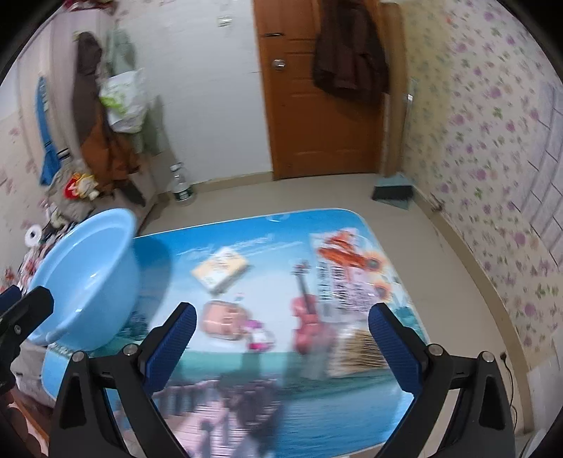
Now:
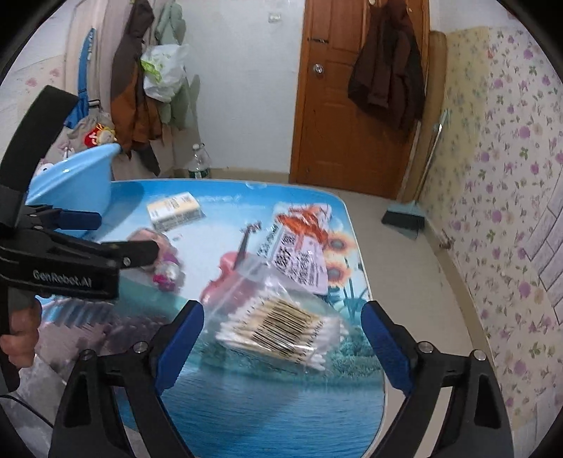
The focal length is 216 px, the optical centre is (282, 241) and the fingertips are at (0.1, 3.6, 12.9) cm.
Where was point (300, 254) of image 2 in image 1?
[354, 285]
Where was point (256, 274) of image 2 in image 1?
[330, 314]
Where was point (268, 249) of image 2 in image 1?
[327, 288]
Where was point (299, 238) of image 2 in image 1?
[345, 269]
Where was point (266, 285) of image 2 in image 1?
[343, 322]
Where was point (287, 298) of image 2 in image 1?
[364, 327]
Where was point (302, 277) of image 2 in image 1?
[364, 305]
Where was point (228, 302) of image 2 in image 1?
[322, 344]
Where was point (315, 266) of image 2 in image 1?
[369, 293]
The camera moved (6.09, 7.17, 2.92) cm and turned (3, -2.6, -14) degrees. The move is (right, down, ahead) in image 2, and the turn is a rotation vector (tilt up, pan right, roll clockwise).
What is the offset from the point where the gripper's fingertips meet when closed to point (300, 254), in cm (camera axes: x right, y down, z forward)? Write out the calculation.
In image 1: (354, 285)
Lens distortion: too large to triangulate
Estimated depth ~ 20.2 cm
Right of the camera = (x - centre x) * depth / focal length = (300 - 282) * 20.2 / 216 = 1.7 cm
Down from the camera = (y - centre y) * depth / focal length = (254 - 241) * 20.2 / 216 = 1.2 cm
From the fingertips = (right, down, depth) - fingertips = (1.7, 1.2, 20.2) - (0.1, 3.6, 12.9) = (1.6, -2.4, 7.3) cm
Is that point where the fingertips would close? no
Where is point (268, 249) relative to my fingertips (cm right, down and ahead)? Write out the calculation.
In image 1: (327, 288)
Lens distortion: small
Without the rotation = (327, 288) rotated by (-3, 2.6, 14) degrees = (323, 311)
Shift in y = 311 - 249 = 62 px
Pixels from centre = 311 - 241 = 70 px
Depth = (focal length * move down - pixels from centre * move ahead) / shift = (216 * 7.17 - 70 * 2.92) / 62 = (1548.72 - 204.4) / 62 = 1344.32 / 62 = 21.7 cm
Right of the camera = (x - centre x) * depth / focal length = (268 - 282) * 21.7 / 216 = -1.4 cm
Down from the camera = (y - centre y) * depth / focal length = (249 - 241) * 21.7 / 216 = 0.8 cm
From the fingertips = (right, down, depth) - fingertips = (-1.4, 0.8, 21.7) - (0.1, 3.6, 12.9) = (-1.5, -2.8, 8.8) cm
Is that point where the fingertips would close? no
